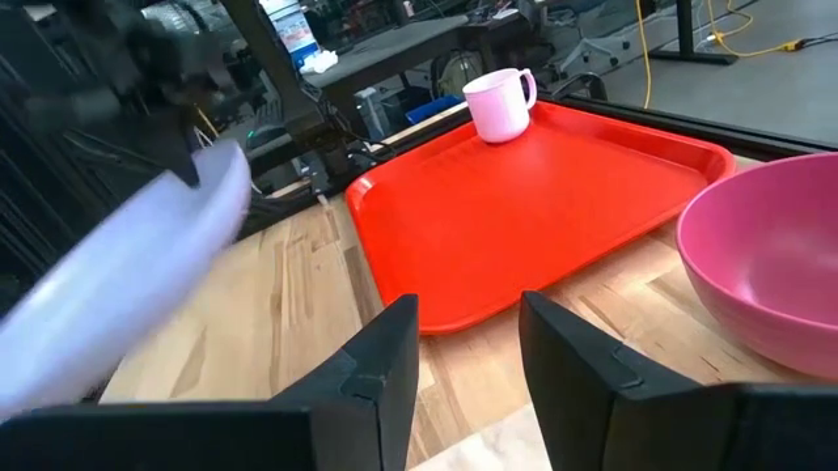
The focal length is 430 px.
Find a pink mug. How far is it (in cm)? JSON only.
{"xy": [499, 105], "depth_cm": 63.0}
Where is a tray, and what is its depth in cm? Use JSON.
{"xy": [487, 217], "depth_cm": 49.5}
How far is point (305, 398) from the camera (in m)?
0.058
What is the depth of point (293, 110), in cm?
67.1
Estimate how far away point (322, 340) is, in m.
0.417
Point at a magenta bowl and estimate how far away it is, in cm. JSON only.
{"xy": [757, 224], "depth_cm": 28.3}
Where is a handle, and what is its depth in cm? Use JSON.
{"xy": [525, 72], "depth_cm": 67.3}
